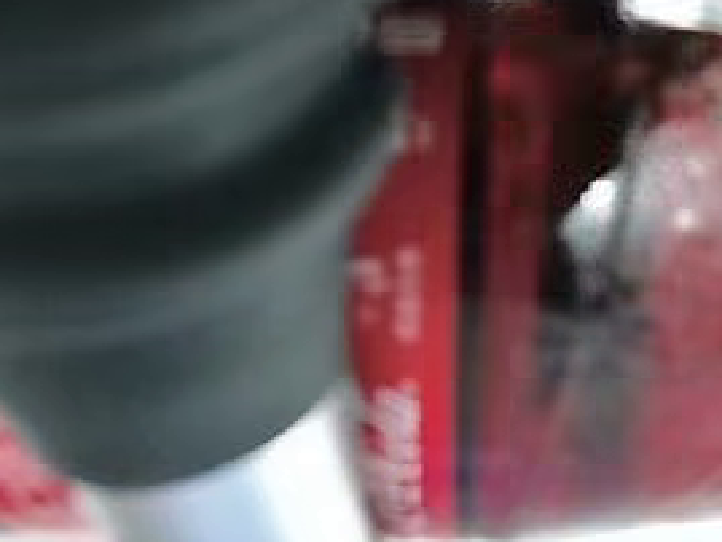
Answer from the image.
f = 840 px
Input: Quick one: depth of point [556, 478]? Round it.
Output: 4 inches
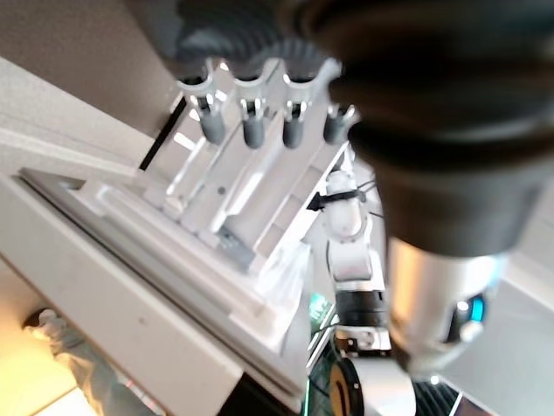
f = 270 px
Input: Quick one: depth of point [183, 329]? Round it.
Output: 7 inches
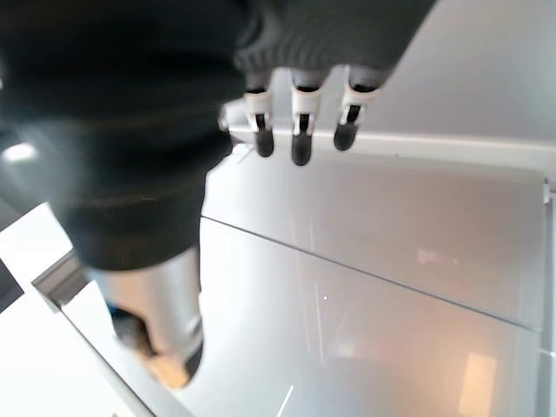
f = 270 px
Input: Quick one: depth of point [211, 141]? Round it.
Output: 3 inches
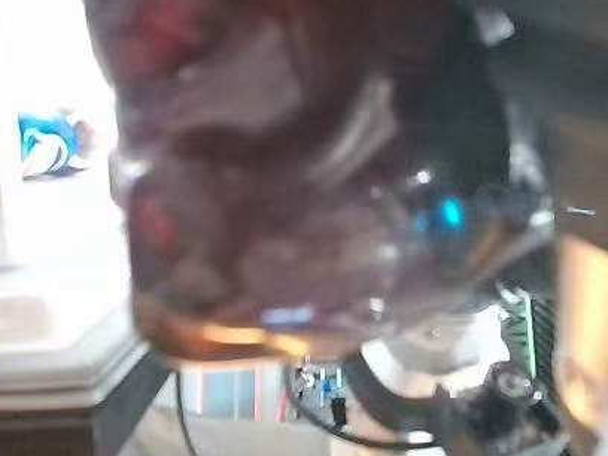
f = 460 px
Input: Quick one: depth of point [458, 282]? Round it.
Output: 3 inches
